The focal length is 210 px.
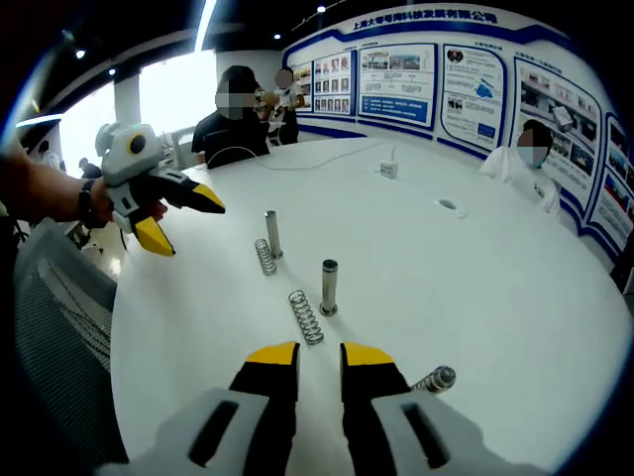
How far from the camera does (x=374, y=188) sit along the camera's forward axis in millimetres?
419

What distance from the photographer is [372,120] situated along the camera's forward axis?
2379mm

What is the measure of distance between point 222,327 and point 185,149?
1444 millimetres

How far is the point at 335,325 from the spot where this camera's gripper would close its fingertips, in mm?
50

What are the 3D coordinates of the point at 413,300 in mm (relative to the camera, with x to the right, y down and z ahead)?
(95, 57, 193)

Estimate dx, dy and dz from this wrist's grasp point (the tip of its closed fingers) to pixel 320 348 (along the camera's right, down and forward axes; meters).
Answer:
(-0.004, 0.023, 0.031)

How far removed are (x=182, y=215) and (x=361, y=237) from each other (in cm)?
33.1

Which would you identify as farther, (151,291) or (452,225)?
(452,225)

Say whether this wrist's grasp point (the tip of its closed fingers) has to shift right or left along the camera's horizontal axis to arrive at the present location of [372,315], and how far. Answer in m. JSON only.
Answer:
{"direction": "right", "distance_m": 0.045}

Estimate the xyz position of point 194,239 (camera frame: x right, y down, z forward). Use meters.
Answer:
(-0.192, -0.008, 0.277)

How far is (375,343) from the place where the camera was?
0.159 meters

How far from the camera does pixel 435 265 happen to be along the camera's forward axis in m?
0.234

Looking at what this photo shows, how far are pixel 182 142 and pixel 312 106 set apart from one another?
117.16 inches

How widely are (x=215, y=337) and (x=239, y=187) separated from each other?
1.165 feet

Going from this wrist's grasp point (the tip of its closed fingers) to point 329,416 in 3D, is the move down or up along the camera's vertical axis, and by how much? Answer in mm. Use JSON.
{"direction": "down", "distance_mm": 59}

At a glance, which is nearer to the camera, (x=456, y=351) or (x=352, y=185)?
(x=456, y=351)

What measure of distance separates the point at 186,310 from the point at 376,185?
0.417 meters

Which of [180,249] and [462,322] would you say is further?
[180,249]

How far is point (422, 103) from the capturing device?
5.515ft

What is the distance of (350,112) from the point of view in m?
2.637

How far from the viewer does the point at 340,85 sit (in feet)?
8.228

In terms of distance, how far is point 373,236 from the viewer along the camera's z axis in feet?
0.921

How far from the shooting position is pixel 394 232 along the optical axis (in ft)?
0.950

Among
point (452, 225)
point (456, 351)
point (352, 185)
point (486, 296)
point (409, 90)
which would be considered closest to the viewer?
point (456, 351)

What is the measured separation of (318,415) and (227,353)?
0.090 m

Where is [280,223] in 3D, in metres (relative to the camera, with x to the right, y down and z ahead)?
(-0.059, -0.032, 0.307)

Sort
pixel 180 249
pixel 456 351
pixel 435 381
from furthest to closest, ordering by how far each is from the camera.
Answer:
pixel 180 249
pixel 456 351
pixel 435 381
